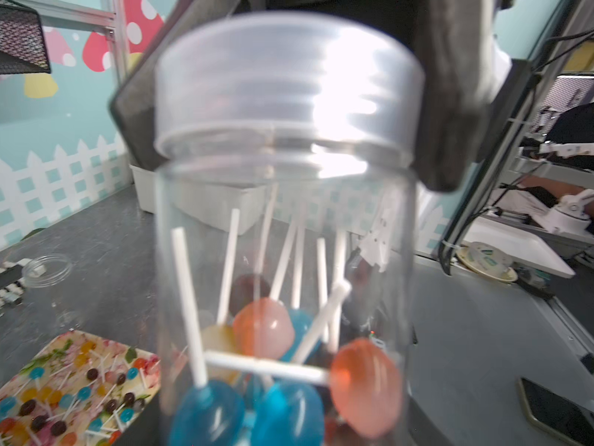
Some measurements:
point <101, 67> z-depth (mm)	640
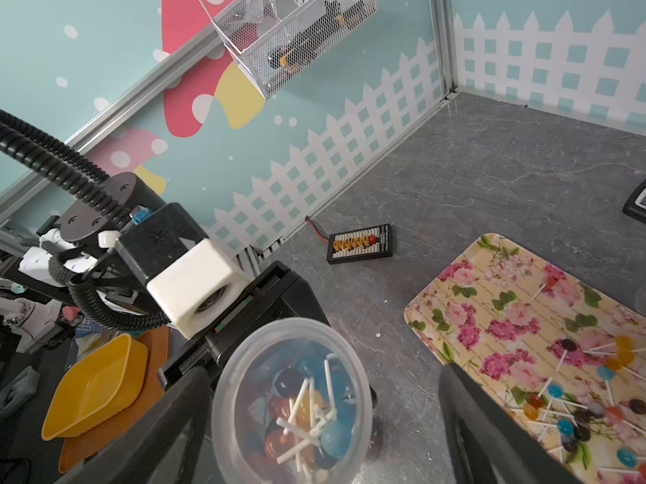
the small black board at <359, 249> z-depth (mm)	611
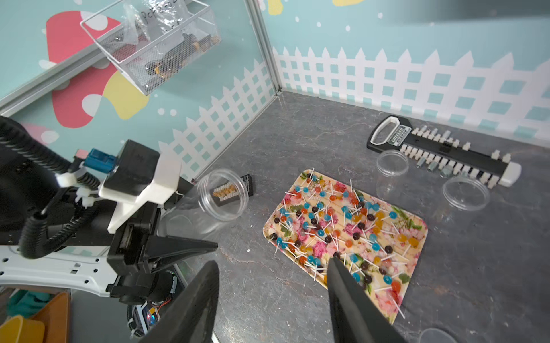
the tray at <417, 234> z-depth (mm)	384
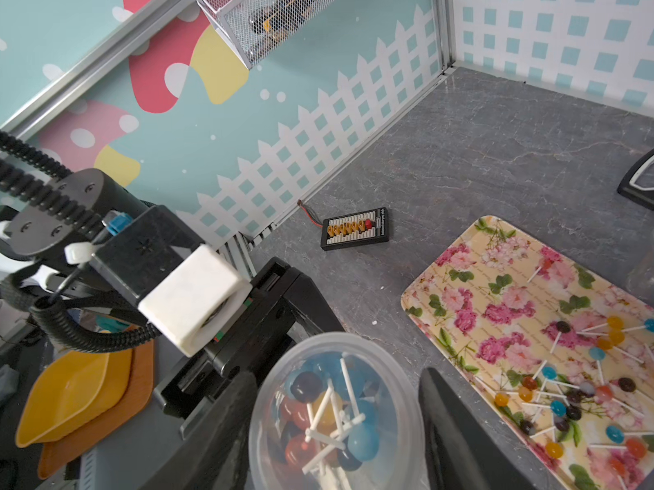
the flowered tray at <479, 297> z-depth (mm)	415
